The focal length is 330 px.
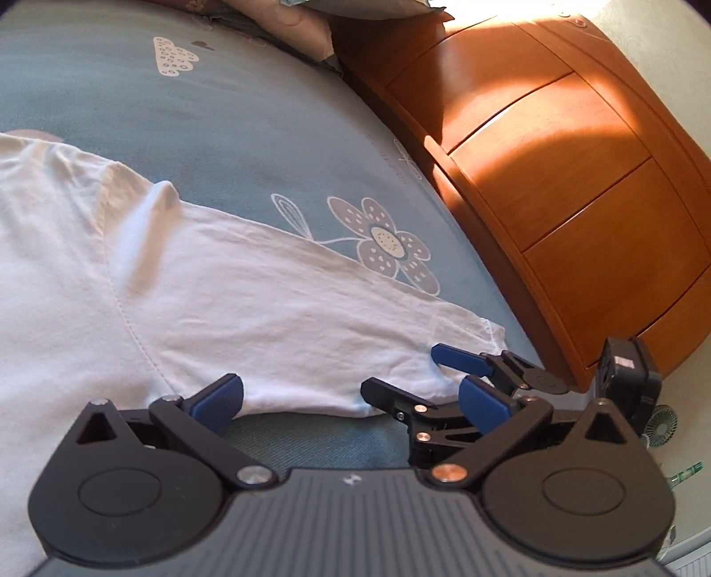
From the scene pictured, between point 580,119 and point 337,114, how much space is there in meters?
0.494

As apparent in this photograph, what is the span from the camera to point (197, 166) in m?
0.226

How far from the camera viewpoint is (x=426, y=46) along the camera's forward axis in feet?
2.032

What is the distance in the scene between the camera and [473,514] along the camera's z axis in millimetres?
48

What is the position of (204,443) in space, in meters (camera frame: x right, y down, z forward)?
(-0.036, 0.035, 0.069)

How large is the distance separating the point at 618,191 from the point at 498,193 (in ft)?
0.838

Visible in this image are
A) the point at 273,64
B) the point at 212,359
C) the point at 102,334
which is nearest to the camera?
the point at 102,334

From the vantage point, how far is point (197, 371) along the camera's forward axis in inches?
5.54

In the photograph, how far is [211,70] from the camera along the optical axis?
12.72 inches

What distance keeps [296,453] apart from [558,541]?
0.488ft

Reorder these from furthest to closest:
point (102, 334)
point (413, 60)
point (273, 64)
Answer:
point (413, 60) → point (273, 64) → point (102, 334)

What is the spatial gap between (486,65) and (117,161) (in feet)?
2.453

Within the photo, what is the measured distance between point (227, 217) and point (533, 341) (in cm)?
56.3

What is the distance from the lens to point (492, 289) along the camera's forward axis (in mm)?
546

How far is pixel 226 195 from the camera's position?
235 millimetres

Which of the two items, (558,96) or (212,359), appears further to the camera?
(558,96)

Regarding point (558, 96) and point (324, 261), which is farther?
point (558, 96)

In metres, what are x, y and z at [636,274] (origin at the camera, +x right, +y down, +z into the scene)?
(0.522, -0.046, 0.441)

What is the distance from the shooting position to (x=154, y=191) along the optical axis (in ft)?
0.585

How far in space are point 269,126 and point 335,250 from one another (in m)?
0.182

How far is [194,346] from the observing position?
148 millimetres

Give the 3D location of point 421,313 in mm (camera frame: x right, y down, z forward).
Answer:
(69, 13, 328)

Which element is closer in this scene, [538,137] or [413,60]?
[538,137]
